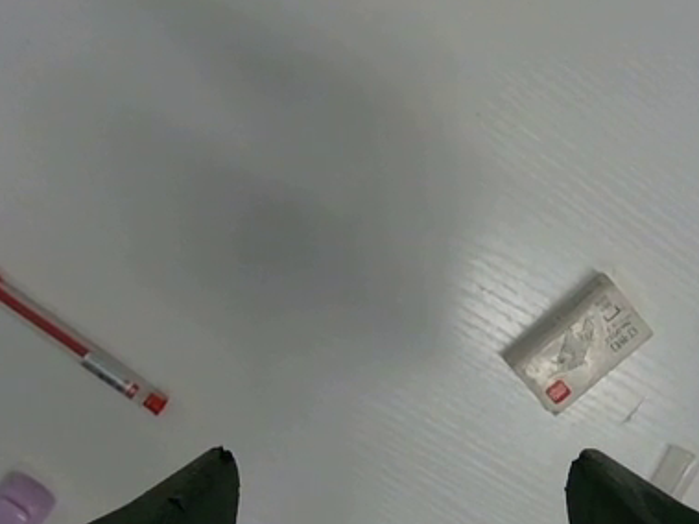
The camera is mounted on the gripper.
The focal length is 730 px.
Input: Judging by the image, which way, down or up, should the lilac marker at (x=19, y=506) go to reach the small white eraser block at (x=592, y=329)?
Output: up
Input: With the wrist camera held in place, toward which side should the small white eraser block at (x=592, y=329) be moved to centre it horizontally in the image?
Output: left
Input: would moving the lilac marker at (x=19, y=506) left put more distance between it and the gripper?
Output: Yes
Input: Moving the gripper 220 mm ahead, are its fingertips left short of the small white eraser block at (x=592, y=329)?
Output: No
